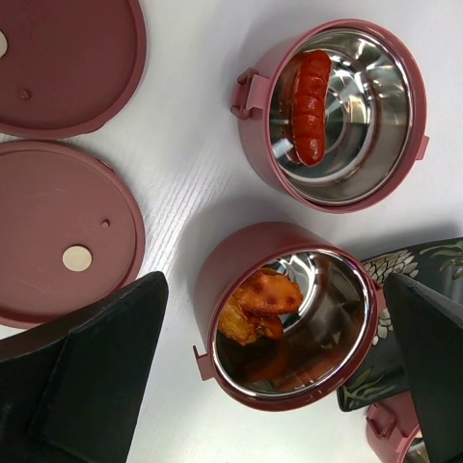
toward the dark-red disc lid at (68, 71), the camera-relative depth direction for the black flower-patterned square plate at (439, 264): closer
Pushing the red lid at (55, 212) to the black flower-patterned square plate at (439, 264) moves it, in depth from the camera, farther
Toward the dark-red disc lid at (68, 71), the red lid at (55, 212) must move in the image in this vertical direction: up.
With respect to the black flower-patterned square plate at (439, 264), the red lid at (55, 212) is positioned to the left in the frame.
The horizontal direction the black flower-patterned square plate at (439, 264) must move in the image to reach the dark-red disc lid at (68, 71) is left.
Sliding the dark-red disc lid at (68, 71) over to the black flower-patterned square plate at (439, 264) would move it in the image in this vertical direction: down.
